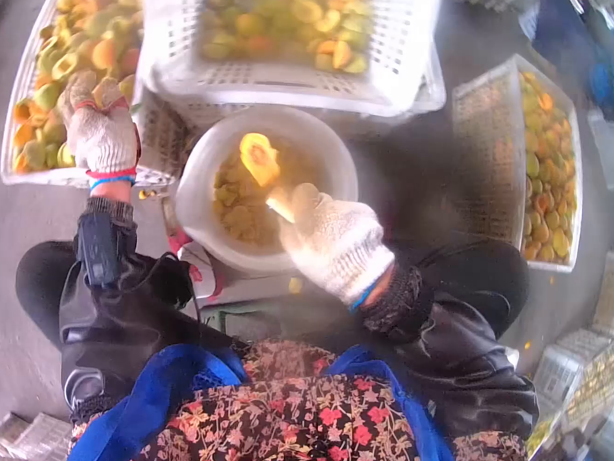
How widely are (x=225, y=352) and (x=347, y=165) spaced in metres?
0.338

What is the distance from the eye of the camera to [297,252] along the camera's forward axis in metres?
0.289

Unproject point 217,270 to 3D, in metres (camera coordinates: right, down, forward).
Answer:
(-0.214, 0.096, 0.659)

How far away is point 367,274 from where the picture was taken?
0.269 m

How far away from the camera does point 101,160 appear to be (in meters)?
0.246

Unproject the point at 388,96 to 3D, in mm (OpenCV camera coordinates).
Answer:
(126, -199, 383)

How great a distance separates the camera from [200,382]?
0.857 ft

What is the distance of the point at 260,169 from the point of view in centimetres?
26.9

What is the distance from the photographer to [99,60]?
325 millimetres

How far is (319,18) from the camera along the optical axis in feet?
1.389

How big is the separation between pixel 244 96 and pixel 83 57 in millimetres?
327

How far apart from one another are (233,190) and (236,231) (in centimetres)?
8.6

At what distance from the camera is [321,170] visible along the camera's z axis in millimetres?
556

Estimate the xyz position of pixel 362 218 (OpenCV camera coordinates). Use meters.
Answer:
(0.056, -0.012, 0.284)

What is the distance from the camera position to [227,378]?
10.84 inches
